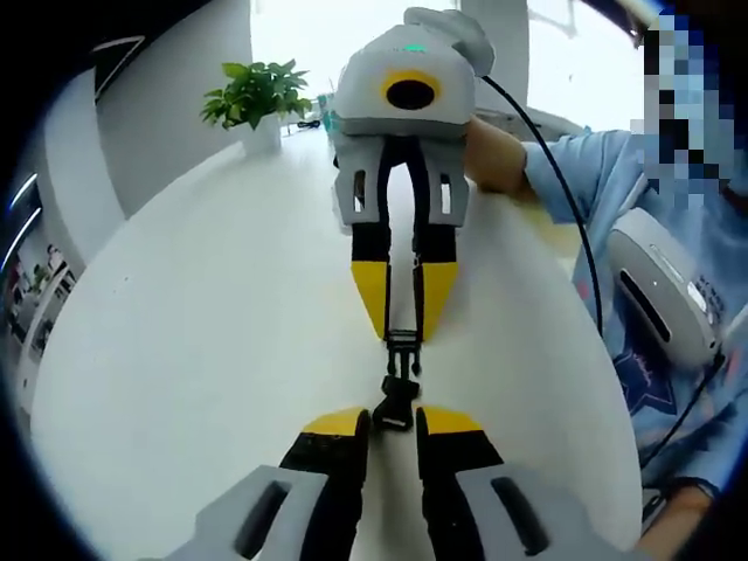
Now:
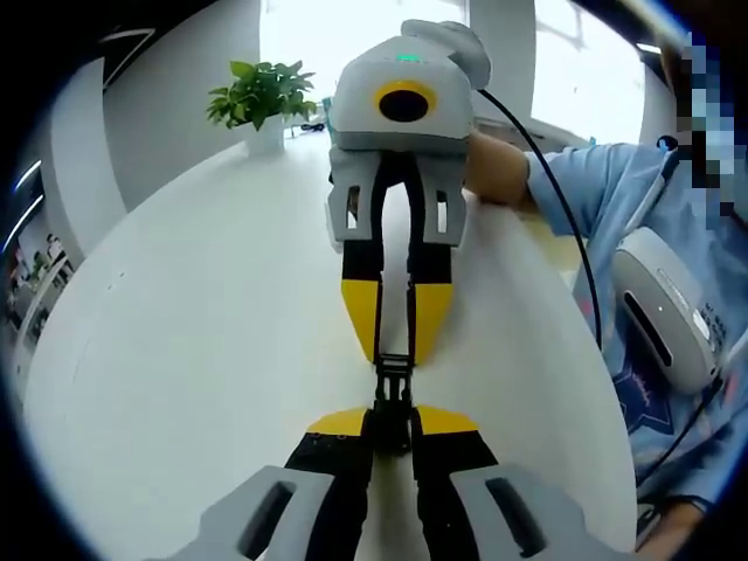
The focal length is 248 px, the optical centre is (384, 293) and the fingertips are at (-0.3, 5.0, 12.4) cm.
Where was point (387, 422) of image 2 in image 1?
[397, 396]
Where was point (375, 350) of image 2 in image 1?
[386, 326]
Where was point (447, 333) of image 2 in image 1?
[452, 314]
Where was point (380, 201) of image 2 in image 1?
[385, 184]
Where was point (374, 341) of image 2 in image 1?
[384, 318]
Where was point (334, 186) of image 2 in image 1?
[340, 171]
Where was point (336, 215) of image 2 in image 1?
[343, 199]
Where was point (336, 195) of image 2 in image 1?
[342, 179]
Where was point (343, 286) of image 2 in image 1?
[352, 267]
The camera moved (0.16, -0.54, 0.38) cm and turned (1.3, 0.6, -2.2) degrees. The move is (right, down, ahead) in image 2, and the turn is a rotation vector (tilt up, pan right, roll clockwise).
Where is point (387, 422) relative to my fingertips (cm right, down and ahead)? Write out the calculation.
In image 1: (397, 396)
Lens distortion: too large to triangulate
Depth by eye ~ 11.3 cm
Right of the camera ~ 0.1 cm
Down from the camera ~ 6.5 cm
From the fingertips = (right, down, depth) - fingertips = (0.1, 6.5, 11.3) - (-0.3, 5.0, 12.4) = (0.4, 1.5, -1.1) cm
Between the fingers? maybe
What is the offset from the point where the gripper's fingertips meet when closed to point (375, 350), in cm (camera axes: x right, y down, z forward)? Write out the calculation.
In image 1: (386, 326)
Lens distortion: too large to triangulate
Depth by eye ~ 13.5 cm
Right of the camera = (x - centre x) * depth / focal length = (375 - 384) * 13.5 / 248 = -0.5 cm
Down from the camera = (y - centre y) * depth / focal length = (350 - 293) * 13.5 / 248 = 3.1 cm
From the fingertips = (right, down, depth) - fingertips = (-0.5, 3.1, 13.5) - (-0.3, 5.0, 12.4) = (-0.2, -1.9, 1.1) cm
Between the fingers? no
